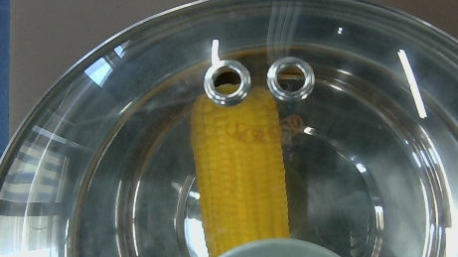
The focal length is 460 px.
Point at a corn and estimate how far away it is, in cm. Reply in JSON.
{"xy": [235, 141], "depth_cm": 24.2}
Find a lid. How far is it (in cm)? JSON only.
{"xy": [419, 167], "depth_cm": 25.0}
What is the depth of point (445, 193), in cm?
23.9
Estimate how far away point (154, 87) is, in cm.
21.9
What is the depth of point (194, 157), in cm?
27.1
